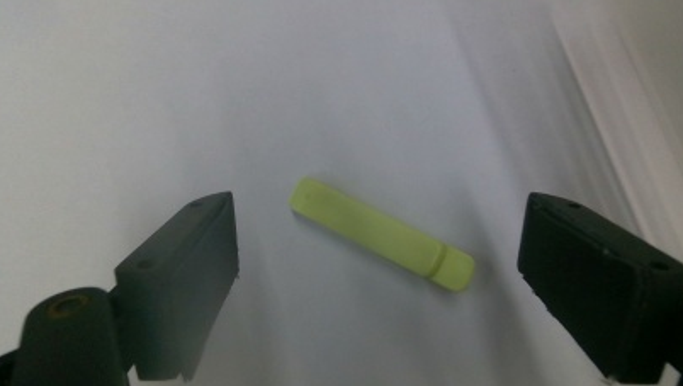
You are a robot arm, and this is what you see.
**Need the farther of the point at (90, 43) and the point at (639, 136) from the camera.**
point at (90, 43)

**For this photo, is the small yellow-green stick at (381, 235) or the point at (22, 276) closer to the camera?**
small yellow-green stick at (381, 235)

**Please tell me the depth of the point at (327, 189) as seen from the camera. Measure in inches. Leave out the unit.**
5.3

**What is the direct line distance between the point at (67, 278) and the point at (425, 2)? Measure in inches. Leave out the unit.**
7.3

